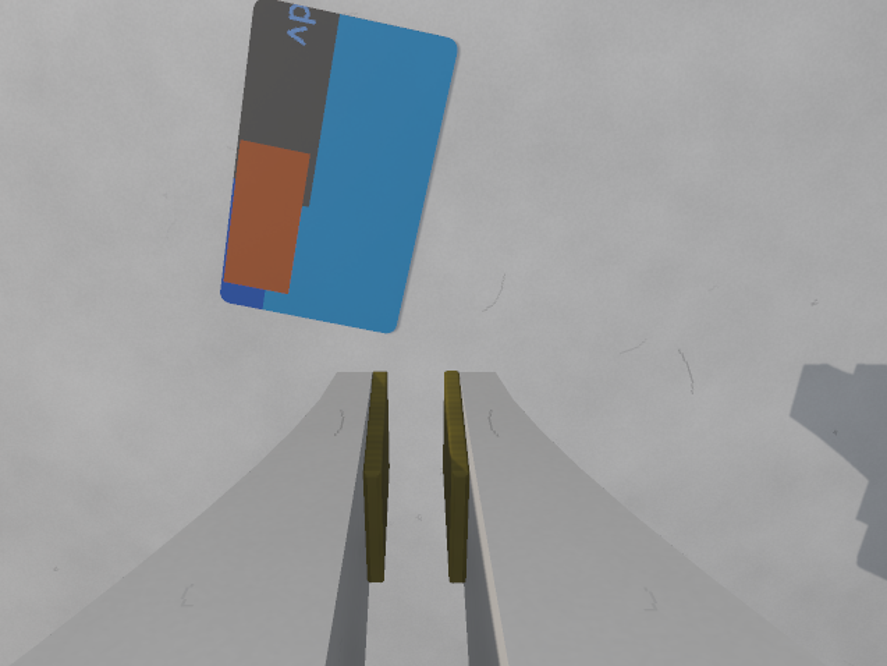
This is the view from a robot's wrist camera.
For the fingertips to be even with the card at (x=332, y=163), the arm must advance 11.7 centimeters.
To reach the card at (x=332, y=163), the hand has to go left.
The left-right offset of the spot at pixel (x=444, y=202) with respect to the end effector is 0.8 centimeters to the right.
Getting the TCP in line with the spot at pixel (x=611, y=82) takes 5.2 centimeters to the right and 3.0 centimeters up.
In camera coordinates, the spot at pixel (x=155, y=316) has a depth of 23.6 centimeters.
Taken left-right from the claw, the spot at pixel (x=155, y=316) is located 7.9 centimeters to the left.
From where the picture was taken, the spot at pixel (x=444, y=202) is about 21.9 centimeters away.
